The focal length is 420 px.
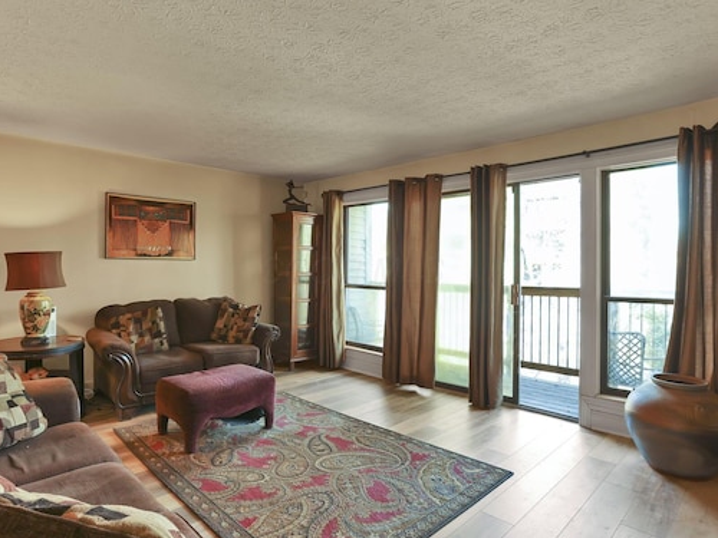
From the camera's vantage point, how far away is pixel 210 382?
285 centimetres

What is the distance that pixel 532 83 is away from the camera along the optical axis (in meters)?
2.53

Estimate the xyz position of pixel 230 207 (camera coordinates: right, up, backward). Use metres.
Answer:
(-1.52, 0.73, -4.96)

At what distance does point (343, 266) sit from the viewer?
513cm

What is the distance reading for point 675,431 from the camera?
2.43 metres

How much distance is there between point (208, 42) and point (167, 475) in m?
2.36

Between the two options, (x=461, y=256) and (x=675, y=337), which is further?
(x=461, y=256)

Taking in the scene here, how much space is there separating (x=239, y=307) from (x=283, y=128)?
1990mm

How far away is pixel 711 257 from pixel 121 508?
330 centimetres

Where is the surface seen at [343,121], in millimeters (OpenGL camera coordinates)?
(-116, 1117, -3187)

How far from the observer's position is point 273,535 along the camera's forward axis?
6.26ft

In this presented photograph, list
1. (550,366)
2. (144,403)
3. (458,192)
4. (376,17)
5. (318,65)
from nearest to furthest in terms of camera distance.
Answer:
(376,17) < (318,65) < (144,403) < (458,192) < (550,366)

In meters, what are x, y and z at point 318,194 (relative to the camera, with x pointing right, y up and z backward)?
(-0.53, 0.96, -5.44)

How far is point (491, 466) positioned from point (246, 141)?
315 cm

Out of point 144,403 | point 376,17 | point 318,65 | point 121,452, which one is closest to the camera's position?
point 376,17

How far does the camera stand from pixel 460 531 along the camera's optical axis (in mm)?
1974

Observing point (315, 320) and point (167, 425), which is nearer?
point (167, 425)

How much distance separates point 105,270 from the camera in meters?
4.05

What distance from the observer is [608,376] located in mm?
3282

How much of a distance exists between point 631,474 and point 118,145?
4654 mm

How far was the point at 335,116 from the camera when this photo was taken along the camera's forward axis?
3.10 m

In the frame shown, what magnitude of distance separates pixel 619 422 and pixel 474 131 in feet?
8.05

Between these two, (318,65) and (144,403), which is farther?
(144,403)
